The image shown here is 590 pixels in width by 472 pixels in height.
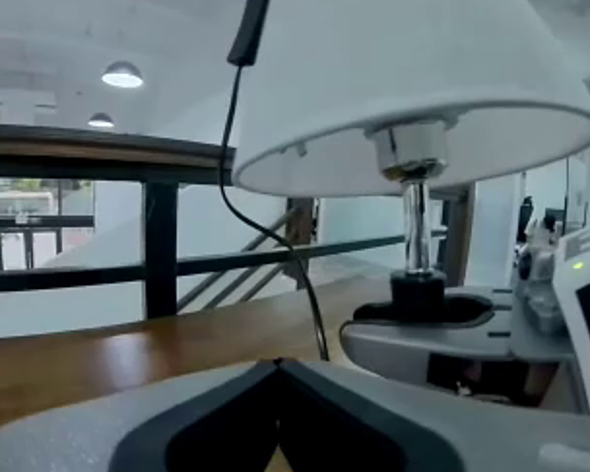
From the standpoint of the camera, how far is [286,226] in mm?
2879

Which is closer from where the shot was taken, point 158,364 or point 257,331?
point 158,364

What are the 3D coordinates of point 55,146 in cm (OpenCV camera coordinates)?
(-37.2, -13.5, 36.4)

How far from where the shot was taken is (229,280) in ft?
8.47

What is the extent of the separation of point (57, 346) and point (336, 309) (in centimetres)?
45.9

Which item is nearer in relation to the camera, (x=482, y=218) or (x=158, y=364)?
(x=158, y=364)

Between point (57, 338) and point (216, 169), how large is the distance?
40.4cm

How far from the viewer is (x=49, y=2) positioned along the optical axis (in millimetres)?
2542

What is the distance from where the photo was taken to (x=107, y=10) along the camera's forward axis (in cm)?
304.9

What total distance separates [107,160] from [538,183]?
6.83 metres

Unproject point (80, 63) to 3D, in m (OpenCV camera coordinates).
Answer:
(-3.853, -3.080, 4.017)

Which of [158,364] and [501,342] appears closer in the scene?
[501,342]

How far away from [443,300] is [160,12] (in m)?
5.00

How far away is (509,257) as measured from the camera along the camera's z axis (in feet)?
9.84

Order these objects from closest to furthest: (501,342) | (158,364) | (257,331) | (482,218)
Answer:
1. (501,342)
2. (158,364)
3. (257,331)
4. (482,218)

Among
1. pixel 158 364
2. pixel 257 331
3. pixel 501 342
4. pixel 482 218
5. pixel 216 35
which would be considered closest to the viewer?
pixel 501 342

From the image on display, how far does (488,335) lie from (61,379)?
404mm

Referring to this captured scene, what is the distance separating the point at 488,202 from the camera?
3.14m

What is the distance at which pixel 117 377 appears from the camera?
0.29 meters

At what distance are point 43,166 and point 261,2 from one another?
1.369 feet

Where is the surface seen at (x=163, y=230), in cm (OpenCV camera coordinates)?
(-24.2, -0.9, 51.2)

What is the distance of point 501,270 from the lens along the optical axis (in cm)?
307.0

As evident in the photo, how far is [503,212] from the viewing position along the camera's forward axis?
3019 millimetres
